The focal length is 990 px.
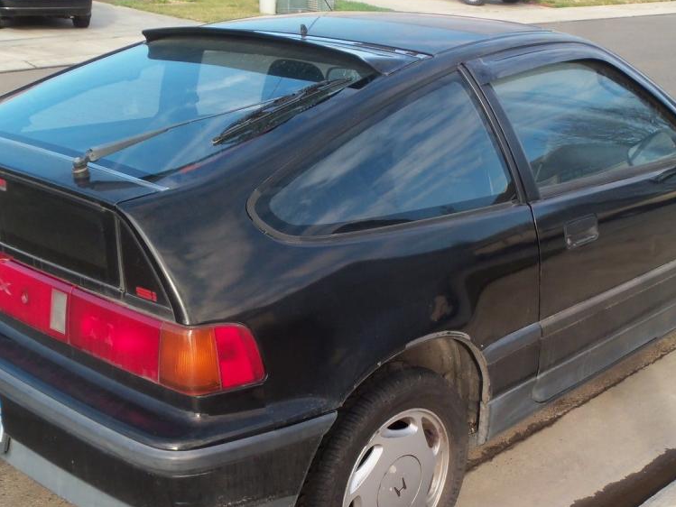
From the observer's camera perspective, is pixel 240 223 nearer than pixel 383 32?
Yes

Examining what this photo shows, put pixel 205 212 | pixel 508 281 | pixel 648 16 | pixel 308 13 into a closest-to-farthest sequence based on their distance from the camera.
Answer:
pixel 205 212 < pixel 508 281 < pixel 308 13 < pixel 648 16

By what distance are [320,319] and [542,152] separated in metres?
1.26

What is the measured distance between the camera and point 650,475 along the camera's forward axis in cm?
388

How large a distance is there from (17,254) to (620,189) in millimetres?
2162

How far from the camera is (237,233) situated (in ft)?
8.57

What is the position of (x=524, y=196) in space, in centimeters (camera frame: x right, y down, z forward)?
(63, -19, 334)

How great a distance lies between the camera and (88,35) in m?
17.0

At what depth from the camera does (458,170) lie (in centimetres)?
322

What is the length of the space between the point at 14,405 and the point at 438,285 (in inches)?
50.3

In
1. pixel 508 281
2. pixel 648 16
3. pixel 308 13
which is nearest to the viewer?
pixel 508 281

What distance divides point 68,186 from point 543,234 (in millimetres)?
1573

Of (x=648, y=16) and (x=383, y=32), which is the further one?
(x=648, y=16)

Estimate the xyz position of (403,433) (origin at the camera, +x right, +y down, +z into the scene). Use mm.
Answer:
(201, 548, 2997)

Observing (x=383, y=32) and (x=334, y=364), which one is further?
(x=383, y=32)

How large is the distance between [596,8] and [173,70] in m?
24.0

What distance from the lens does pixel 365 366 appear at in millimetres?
2767

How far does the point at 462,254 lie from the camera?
307 centimetres

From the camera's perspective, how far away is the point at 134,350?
2.57 m

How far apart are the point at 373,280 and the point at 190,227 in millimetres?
558

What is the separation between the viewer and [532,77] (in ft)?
11.8

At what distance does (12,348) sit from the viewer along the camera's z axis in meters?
2.88

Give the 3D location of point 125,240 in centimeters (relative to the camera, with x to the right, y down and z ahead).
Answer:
(-54, -3, 253)
